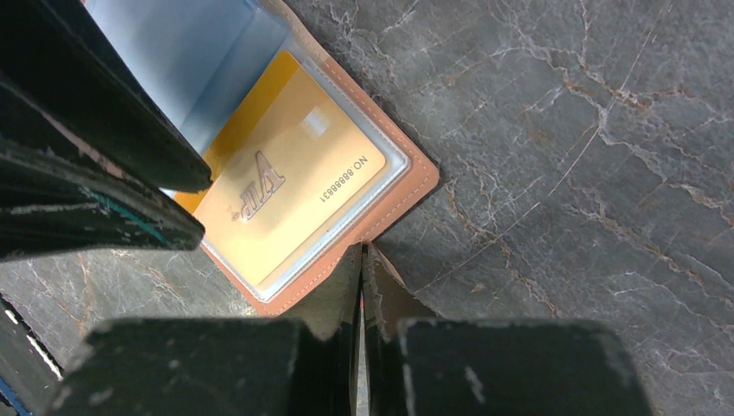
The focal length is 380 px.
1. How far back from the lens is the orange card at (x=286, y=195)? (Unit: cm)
15.0 centimeters
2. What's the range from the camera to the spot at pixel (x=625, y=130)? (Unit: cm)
11.7 centimeters
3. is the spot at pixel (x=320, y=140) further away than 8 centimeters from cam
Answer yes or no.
yes
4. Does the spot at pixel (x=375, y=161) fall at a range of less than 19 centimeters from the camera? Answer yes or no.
yes
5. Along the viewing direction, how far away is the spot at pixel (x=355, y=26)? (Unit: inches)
5.2 inches
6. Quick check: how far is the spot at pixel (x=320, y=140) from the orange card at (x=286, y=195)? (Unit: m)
0.027 meters
